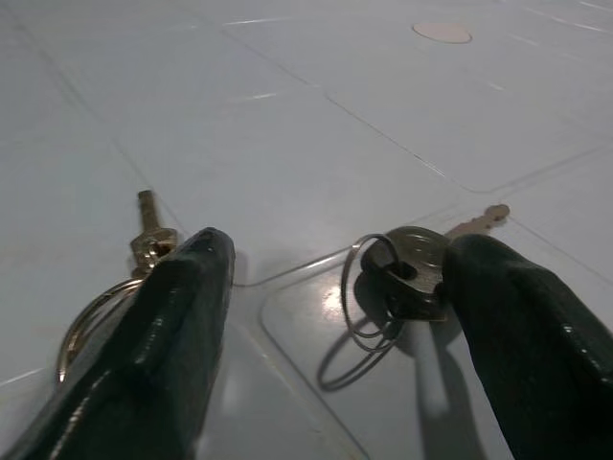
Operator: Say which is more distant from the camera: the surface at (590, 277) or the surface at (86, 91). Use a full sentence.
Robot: Checking the surface at (590, 277) against the surface at (86, 91), the farther from the camera turns out to be the surface at (86, 91).
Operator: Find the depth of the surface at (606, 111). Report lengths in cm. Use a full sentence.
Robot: The camera sees the surface at (606, 111) at a depth of 24.1 centimeters.
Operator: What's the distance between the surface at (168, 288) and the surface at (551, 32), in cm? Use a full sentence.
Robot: The direct distance between the surface at (168, 288) and the surface at (551, 32) works out to 42.2 centimeters.
